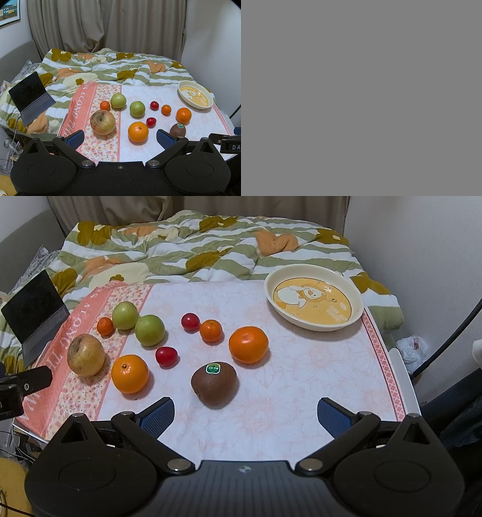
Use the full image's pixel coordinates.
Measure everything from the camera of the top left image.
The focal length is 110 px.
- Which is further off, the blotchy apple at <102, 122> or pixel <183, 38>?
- pixel <183, 38>
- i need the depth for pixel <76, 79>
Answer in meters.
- roughly 0.82 m
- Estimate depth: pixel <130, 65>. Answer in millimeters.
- roughly 1033 mm
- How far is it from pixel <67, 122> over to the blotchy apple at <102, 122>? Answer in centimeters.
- roughly 12 cm
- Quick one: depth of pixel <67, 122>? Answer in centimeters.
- roughly 31 cm
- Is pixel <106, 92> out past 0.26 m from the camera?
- yes
